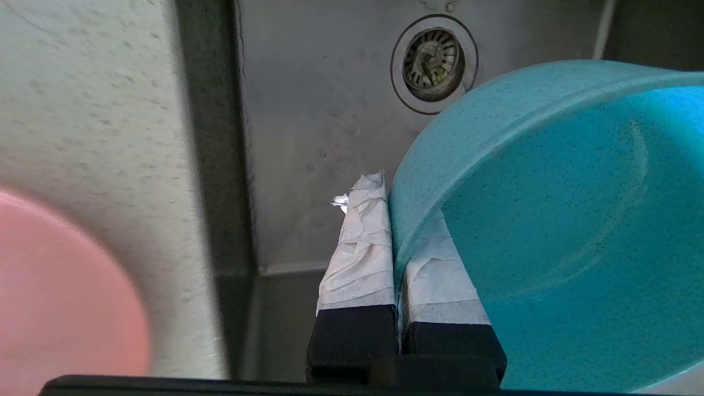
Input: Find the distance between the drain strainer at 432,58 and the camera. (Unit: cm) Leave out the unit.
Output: 45.3
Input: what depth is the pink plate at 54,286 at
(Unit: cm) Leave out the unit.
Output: 21.1
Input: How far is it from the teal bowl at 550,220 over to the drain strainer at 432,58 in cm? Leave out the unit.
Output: 33.8
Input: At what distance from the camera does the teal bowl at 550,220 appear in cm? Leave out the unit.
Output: 17.5
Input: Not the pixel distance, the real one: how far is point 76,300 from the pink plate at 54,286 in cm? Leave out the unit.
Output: 1.4
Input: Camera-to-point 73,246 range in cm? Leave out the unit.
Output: 20.7
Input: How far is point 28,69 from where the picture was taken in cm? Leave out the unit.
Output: 17.8
